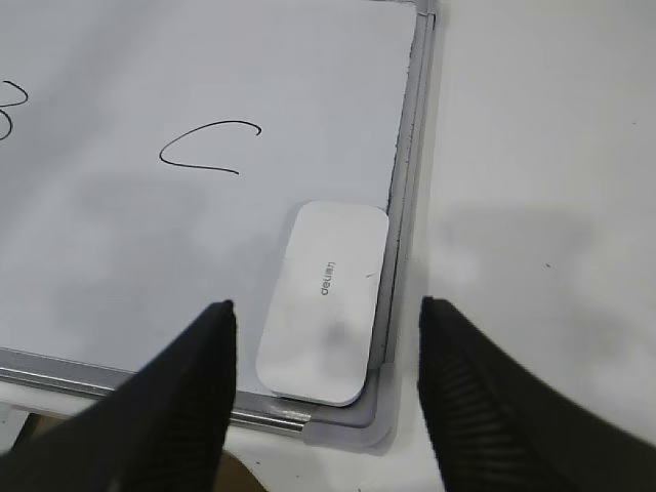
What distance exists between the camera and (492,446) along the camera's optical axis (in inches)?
3.08

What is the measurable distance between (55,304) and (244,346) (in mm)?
134

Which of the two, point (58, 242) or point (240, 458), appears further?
point (58, 242)

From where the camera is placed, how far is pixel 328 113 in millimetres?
430

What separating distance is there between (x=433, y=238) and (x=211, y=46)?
0.961ft

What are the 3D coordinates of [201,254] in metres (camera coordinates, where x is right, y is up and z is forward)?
(-0.091, -0.020, 0.357)

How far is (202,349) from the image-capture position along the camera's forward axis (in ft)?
0.304

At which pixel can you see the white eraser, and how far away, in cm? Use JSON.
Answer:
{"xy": [323, 299], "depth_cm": 29.3}

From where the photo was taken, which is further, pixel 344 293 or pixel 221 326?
pixel 344 293

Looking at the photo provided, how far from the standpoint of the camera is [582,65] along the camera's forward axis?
1.504 feet

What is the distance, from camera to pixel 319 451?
0.288 metres

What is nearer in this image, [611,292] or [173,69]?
[611,292]

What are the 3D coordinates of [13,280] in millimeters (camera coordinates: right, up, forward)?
(-220, -37, 352)

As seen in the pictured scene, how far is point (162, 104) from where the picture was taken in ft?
1.465

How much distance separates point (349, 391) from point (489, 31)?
0.385 metres

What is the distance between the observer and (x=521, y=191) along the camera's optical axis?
382 millimetres

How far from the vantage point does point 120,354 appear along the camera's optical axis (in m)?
0.317

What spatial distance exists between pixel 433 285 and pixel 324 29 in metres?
0.291
